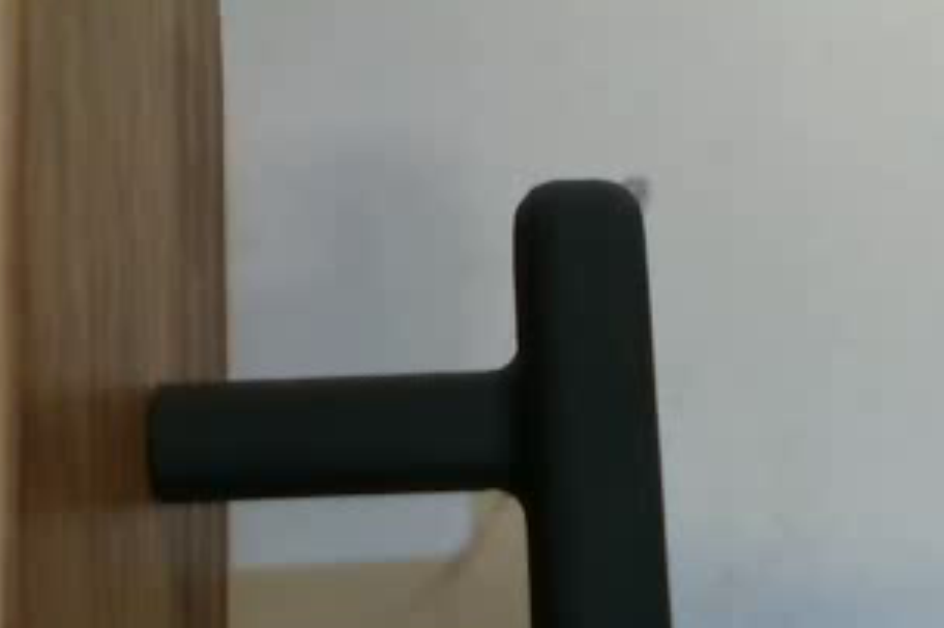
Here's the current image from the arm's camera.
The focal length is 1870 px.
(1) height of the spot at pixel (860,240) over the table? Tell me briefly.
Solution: Measured up from the table, the spot at pixel (860,240) is at 0.0 centimeters.
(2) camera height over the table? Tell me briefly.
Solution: The camera is 26.1 centimeters above the table.
